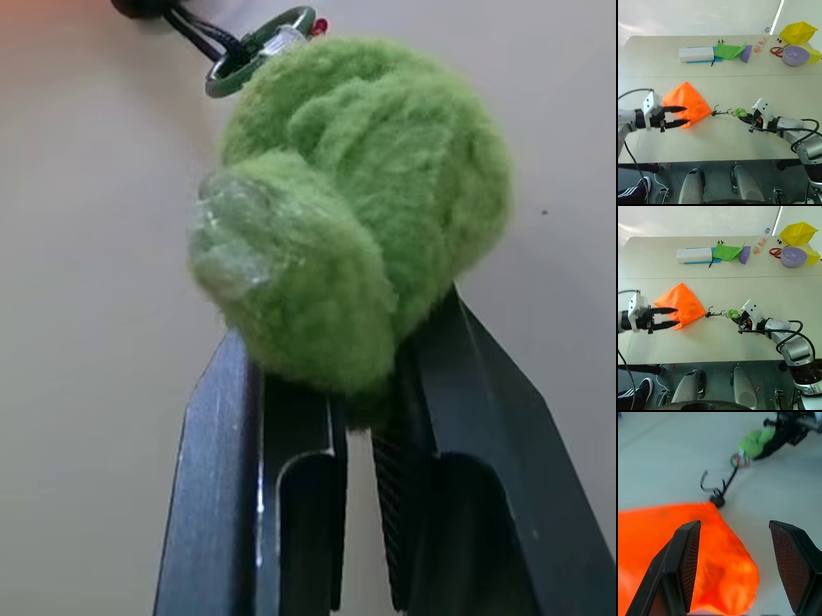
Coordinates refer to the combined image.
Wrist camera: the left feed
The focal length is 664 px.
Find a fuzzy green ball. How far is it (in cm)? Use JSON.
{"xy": [351, 224], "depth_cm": 6.6}
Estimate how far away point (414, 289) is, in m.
0.069
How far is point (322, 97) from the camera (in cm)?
7.8
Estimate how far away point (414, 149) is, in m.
0.072
